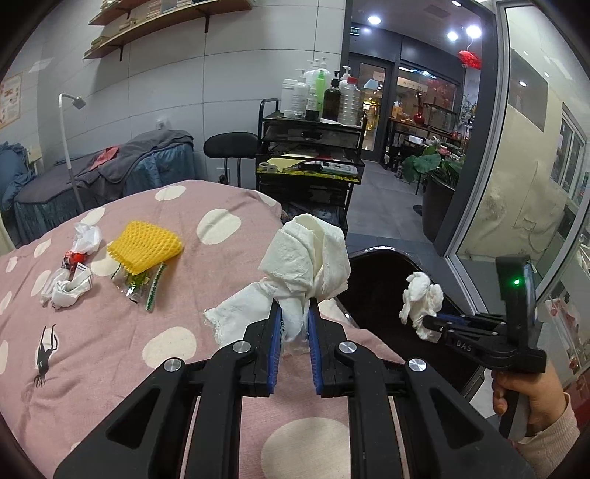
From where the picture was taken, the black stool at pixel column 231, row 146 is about 38.6 inches away.
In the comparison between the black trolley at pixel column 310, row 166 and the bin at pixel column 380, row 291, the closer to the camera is the bin.
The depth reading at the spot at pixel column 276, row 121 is 26.2 inches.
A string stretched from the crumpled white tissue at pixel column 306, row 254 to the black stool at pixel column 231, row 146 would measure 41.1 inches.
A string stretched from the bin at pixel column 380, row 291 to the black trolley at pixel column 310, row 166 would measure 15.5 inches.
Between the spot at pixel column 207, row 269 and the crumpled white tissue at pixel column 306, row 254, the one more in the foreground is the crumpled white tissue at pixel column 306, row 254.
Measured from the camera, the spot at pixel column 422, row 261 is 56.8 inches away.
